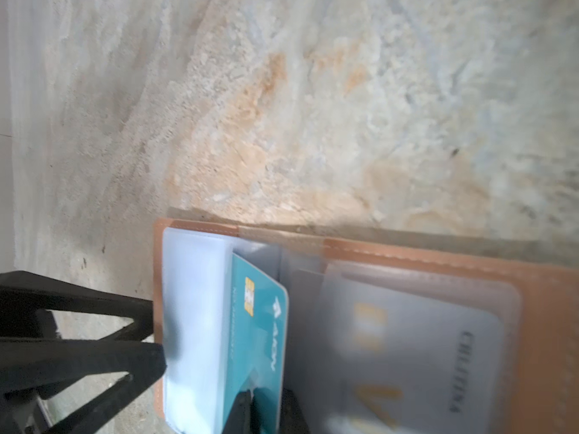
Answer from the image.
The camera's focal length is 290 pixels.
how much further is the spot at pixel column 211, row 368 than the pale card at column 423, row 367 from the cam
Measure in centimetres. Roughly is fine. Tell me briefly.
Just about 5 cm.
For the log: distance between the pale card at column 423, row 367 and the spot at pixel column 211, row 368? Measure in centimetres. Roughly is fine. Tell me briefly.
My estimate is 9 cm.
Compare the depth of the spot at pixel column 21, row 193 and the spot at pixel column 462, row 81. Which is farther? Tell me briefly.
Looks like the spot at pixel column 21, row 193.
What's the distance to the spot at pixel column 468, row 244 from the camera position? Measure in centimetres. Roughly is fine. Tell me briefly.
That's 8 cm.
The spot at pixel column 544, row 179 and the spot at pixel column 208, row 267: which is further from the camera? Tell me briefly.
The spot at pixel column 208, row 267, by depth.
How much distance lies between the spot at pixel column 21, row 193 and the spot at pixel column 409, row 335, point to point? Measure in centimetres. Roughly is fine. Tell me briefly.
Best guess: 58 cm.
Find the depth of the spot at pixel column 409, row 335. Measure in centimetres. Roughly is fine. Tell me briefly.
It's about 8 cm away.
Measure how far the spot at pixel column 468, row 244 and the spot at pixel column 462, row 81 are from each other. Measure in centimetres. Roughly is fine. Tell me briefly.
Approximately 4 cm.
